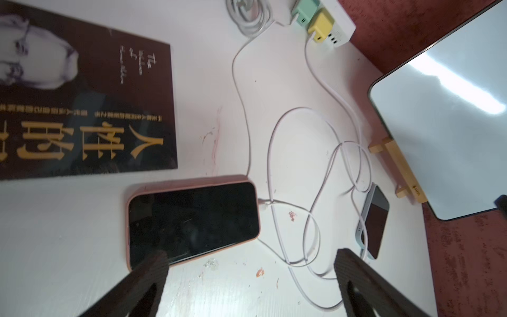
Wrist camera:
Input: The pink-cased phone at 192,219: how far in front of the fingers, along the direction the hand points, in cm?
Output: 8.9
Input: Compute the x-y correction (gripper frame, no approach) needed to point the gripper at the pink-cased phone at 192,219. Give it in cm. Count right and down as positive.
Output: (-6.9, 6.4)
